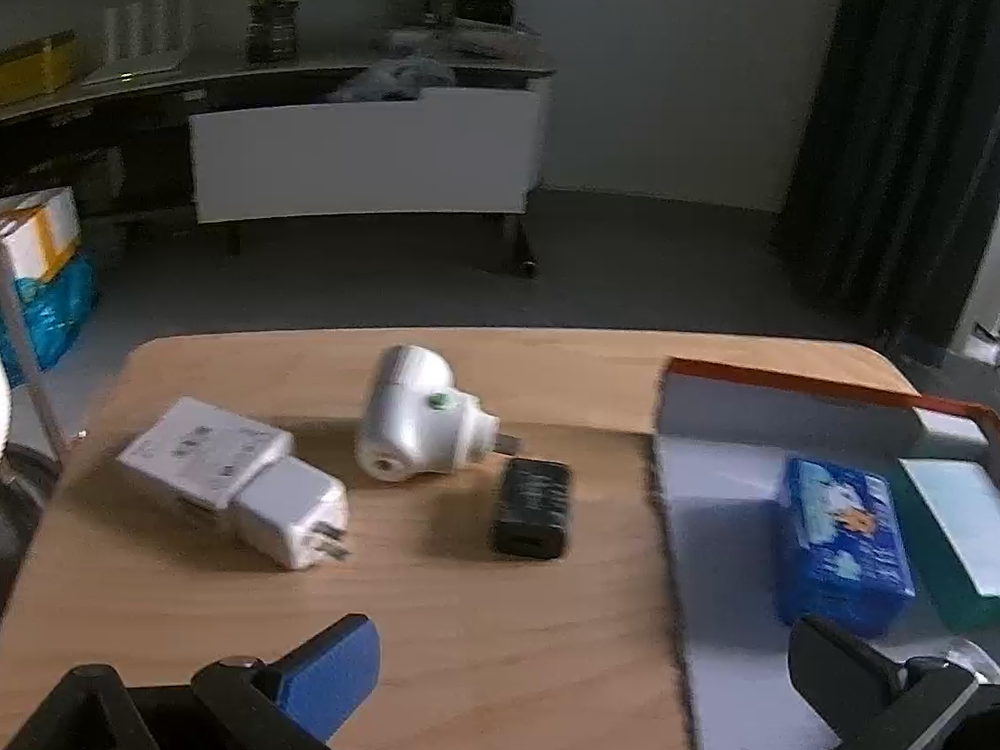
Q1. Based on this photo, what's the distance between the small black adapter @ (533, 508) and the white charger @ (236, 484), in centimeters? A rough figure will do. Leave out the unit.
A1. 14

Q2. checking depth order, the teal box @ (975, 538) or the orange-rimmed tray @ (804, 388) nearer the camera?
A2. teal box

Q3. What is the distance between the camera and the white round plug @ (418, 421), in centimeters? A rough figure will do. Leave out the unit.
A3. 31

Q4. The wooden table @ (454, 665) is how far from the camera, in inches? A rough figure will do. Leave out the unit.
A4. 10

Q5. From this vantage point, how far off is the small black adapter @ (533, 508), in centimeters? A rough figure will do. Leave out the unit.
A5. 30

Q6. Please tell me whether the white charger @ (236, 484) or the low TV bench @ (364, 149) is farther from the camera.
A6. low TV bench

